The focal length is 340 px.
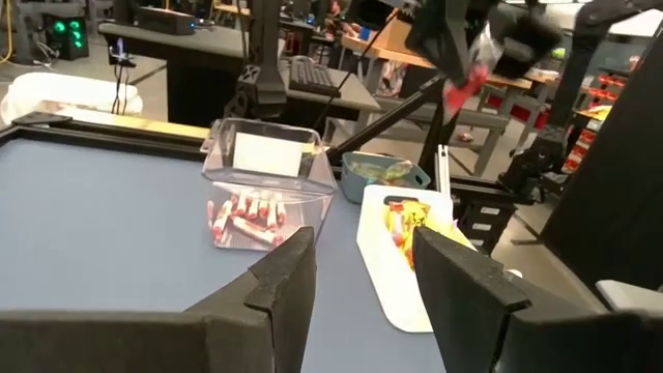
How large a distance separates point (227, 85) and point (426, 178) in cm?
100.1

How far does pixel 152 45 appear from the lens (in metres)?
0.903

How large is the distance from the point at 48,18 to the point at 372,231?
5.123 metres

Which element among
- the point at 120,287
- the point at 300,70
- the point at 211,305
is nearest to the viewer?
the point at 211,305

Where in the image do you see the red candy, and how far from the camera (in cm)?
(464, 91), 26.0 cm

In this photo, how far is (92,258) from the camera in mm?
360

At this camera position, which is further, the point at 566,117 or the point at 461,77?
the point at 566,117

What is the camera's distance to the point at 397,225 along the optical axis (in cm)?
47.5

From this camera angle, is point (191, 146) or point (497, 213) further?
point (497, 213)

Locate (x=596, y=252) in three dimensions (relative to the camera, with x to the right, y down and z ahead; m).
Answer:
(1.585, 0.377, 2.010)

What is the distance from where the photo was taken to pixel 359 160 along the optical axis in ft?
2.080

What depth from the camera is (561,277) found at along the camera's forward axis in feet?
6.803

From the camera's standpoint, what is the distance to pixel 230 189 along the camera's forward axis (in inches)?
14.11

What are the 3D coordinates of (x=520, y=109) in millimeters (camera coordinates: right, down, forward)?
(2344, -1014, 4196)

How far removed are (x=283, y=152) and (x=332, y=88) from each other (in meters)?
0.476

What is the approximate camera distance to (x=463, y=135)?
3.134 meters

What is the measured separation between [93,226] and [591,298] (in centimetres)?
242.8

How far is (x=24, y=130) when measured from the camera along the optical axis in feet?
1.798
